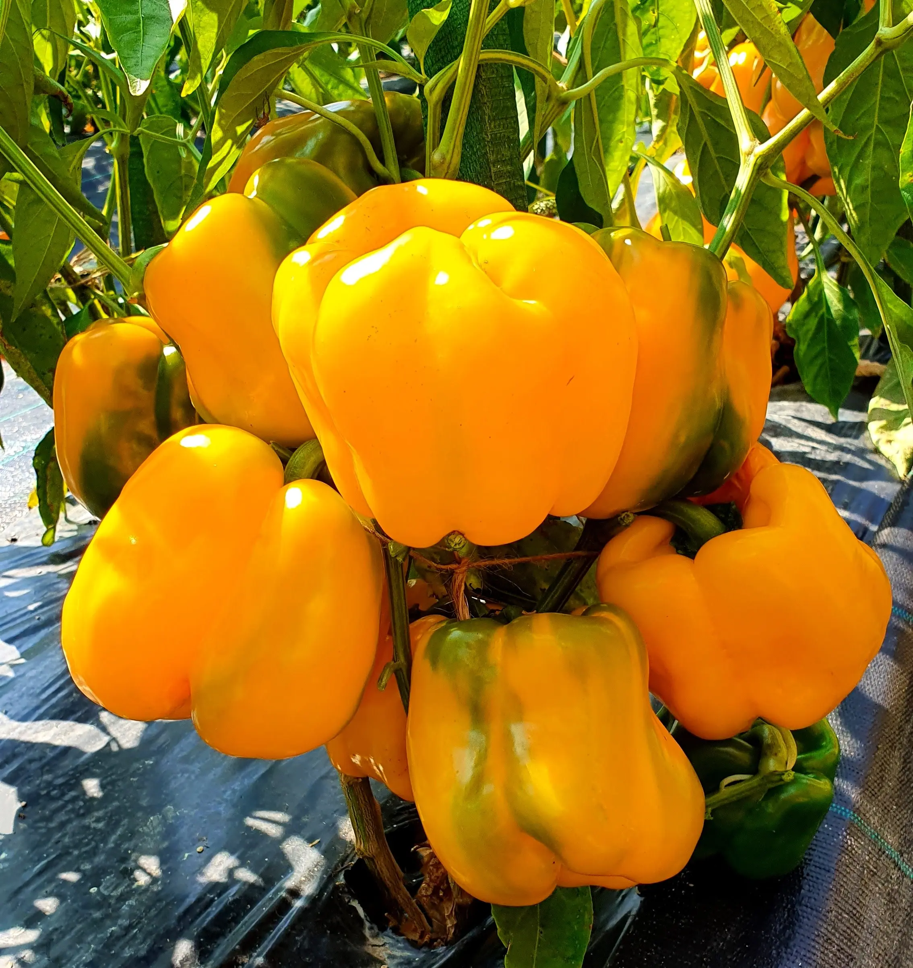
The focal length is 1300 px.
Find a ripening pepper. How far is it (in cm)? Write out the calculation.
Location: (459, 359)
Edge pixels: (337, 217), (583, 507)
Apparent size = sqrt((583 - 337)^2 + (507 - 217)^2) = 380 px
Actual size: about 9.8 cm
Distance = focal length * actual size / apparent size = 1300 * 9.8 / 380 = 33.5 cm
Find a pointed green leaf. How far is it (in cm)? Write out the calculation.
Location: (722, 172)
Edge pixels: (678, 70), (790, 287)
Apparent size = sqrt((790 - 678)^2 + (287 - 70)^2) = 244 px
Actual size: about 8.3 cm
Distance = focal length * actual size / apparent size = 1300 * 8.3 / 244 = 44.2 cm
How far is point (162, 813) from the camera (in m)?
0.61
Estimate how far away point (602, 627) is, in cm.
37.4
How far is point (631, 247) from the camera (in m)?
0.38
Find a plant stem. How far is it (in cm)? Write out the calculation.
Location: (382, 859)
Edge pixels: (343, 774), (419, 942)
Apparent size = sqrt((419 - 343)^2 + (942 - 774)^2) = 184 px
Actual size: about 6.8 cm
Distance = focal length * actual size / apparent size = 1300 * 6.8 / 184 = 48.0 cm
